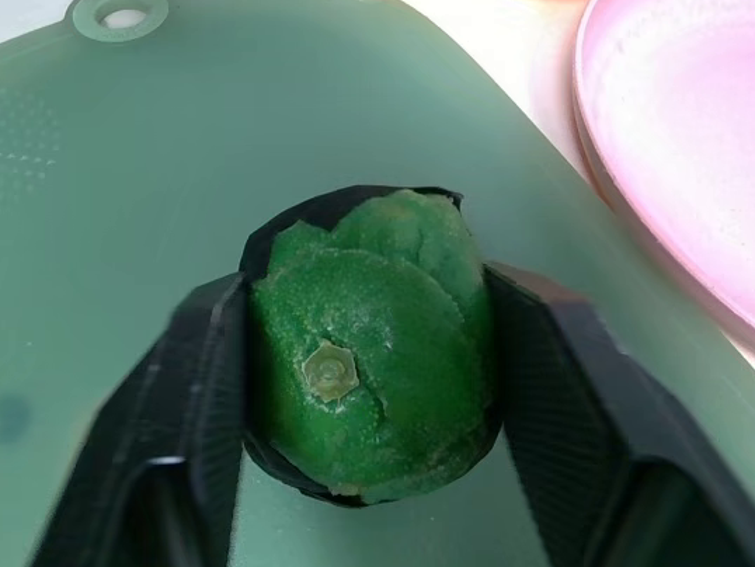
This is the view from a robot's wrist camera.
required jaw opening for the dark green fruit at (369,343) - 3.7 cm
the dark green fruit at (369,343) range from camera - 8.2 cm
